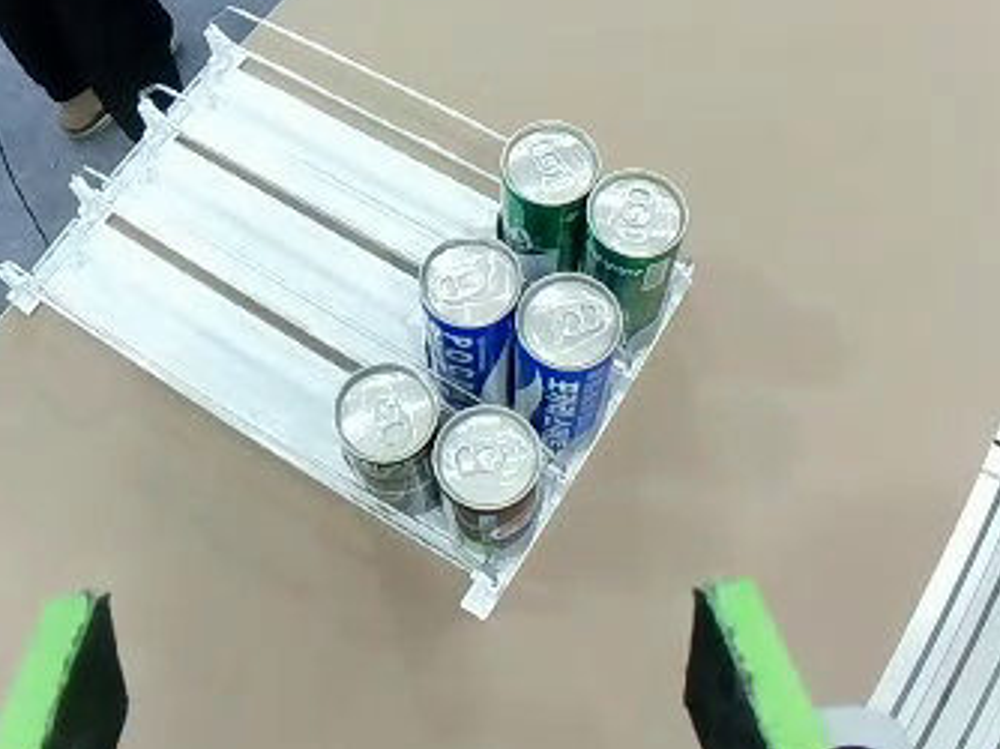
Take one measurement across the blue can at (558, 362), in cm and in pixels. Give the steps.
Physical size ~ 4.4 cm
Edge pixels: (519, 362), (612, 362)
Apparent size = 612 - 519 = 93 px
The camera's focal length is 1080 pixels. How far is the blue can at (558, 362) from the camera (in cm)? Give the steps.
Distance = focal length * physical size / apparent size = 1080 * 4.4 / 93 = 51.1 cm
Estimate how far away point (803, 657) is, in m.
0.563
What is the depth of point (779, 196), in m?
0.695
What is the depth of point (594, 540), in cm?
60.5
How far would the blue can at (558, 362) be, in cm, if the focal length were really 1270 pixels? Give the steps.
Distance = focal length * physical size / apparent size = 1270 * 4.4 / 93 = 60.1 cm
